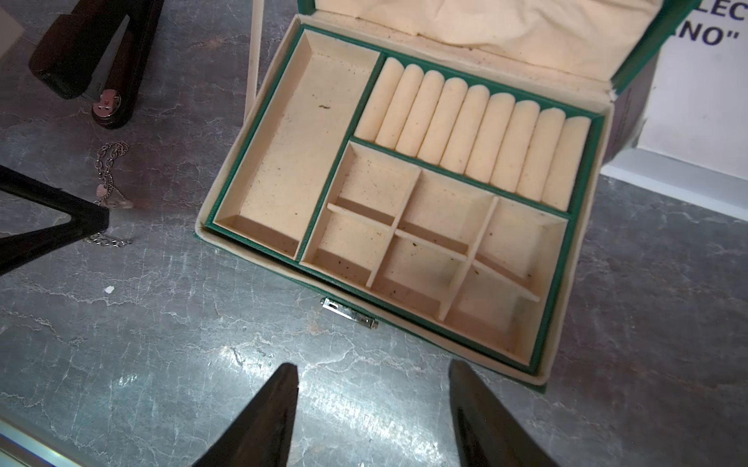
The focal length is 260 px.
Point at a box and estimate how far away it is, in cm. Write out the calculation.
Location: (448, 255)
Opposite edges: (269, 67), (594, 189)
Apparent size = √((594 - 269)² + (189 - 67)²) = 347 px
Actual size ≈ 22.5 cm
Depth = focal length · actual size / apparent size = 260 · 22.5 / 347 = 16.9 cm
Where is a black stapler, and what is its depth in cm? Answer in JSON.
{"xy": [89, 57], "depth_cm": 22.9}
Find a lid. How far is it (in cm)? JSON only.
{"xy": [596, 39], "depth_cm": 16.1}
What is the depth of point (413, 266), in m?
0.17
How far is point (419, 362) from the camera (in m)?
0.20
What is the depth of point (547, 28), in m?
0.16
